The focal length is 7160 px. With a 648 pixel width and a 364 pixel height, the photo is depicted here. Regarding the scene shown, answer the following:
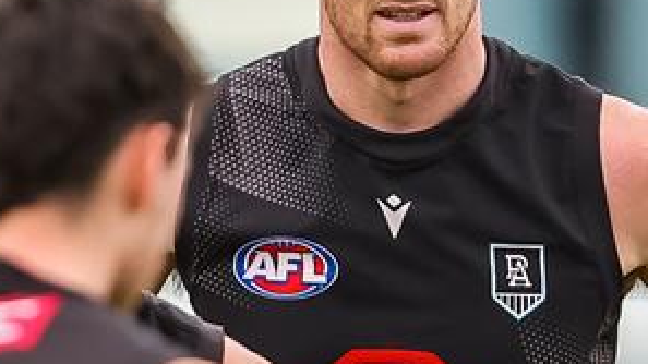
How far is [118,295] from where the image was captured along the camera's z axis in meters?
8.00

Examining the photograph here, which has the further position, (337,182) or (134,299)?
(337,182)

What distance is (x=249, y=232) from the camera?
11.9 meters

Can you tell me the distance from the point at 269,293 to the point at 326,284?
0.31 feet

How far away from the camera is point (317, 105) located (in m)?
12.0

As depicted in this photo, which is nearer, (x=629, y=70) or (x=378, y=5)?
(x=378, y=5)

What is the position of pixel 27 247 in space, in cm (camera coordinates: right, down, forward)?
(-32, 7, 779)

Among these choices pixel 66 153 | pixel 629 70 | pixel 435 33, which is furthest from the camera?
pixel 629 70

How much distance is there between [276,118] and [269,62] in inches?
8.9

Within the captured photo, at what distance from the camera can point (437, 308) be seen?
460 inches

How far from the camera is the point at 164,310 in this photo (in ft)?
31.1

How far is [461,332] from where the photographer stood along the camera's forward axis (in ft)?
38.3

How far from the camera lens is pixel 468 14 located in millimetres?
11580

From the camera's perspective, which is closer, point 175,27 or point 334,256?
point 175,27

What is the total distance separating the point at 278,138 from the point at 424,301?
47 cm

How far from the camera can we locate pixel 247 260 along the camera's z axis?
11.8 metres

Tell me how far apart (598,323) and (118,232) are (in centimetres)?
393

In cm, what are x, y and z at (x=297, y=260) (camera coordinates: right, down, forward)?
(-4, 13, 1180)

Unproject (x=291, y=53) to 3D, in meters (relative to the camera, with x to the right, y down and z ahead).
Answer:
(-0.06, -0.22, 12.21)

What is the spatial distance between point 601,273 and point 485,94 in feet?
1.25

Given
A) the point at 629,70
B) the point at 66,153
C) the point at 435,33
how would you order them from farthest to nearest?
the point at 629,70 → the point at 435,33 → the point at 66,153

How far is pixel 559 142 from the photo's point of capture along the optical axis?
11.8m

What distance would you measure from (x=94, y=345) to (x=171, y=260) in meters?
4.29
